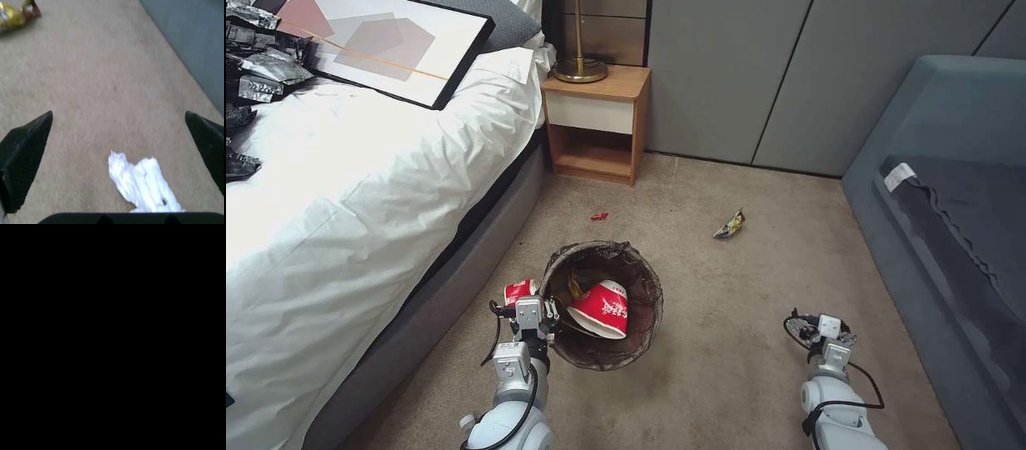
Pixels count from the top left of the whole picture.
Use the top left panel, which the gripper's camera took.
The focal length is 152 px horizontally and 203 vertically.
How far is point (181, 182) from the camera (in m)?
0.259
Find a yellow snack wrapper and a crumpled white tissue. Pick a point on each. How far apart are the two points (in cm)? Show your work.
Yellow snack wrapper: at (7, 15), depth ≈ 39.2 cm
Crumpled white tissue: at (143, 183), depth ≈ 24.7 cm
Difference across the image ≈ 42.2 cm
Depth difference = 39.2 − 24.7 = 14.5 cm
Straight-line distance = √(difference across the image² + depth difference²) = √(42.2² + 14.5²) = 44.6 cm
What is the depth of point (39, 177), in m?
0.235
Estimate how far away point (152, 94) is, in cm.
35.6
